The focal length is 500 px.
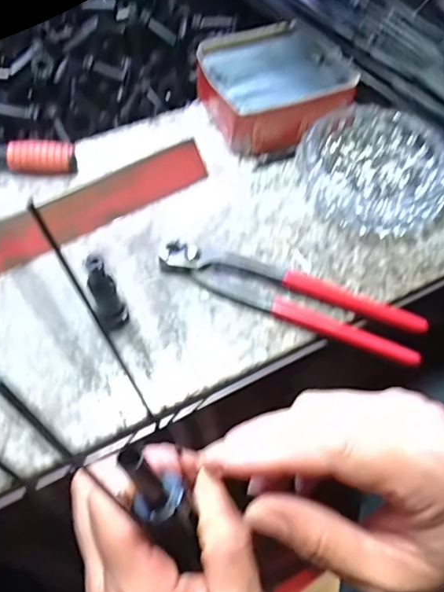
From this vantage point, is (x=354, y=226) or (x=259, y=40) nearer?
(x=354, y=226)

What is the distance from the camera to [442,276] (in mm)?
399

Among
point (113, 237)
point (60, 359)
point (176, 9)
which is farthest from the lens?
point (176, 9)

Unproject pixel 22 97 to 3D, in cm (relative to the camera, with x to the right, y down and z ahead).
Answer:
(-18.0, -17.9, 45.5)

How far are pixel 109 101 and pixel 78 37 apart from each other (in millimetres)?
64

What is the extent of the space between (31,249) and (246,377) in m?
0.193

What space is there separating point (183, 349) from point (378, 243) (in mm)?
180

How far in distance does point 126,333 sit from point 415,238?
24.4cm

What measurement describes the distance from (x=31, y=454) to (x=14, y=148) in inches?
9.82

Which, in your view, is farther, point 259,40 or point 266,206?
point 259,40

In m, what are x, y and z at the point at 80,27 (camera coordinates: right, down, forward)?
(-0.129, -0.245, 0.461)

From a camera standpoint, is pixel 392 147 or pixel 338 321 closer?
pixel 338 321

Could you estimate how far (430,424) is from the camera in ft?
0.617

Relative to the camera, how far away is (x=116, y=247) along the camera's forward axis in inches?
15.42

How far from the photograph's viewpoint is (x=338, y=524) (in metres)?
0.181

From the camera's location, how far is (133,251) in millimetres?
389

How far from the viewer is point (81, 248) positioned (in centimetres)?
39.3

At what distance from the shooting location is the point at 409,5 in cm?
45.2

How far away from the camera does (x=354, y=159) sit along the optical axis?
0.442m

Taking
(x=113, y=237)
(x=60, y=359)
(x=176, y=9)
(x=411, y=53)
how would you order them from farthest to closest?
(x=176, y=9) > (x=411, y=53) > (x=113, y=237) > (x=60, y=359)

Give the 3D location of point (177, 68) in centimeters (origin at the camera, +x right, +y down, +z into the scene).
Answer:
(-4.5, -23.1, 51.4)

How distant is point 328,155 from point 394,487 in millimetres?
332

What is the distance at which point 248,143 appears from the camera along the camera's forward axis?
438 mm
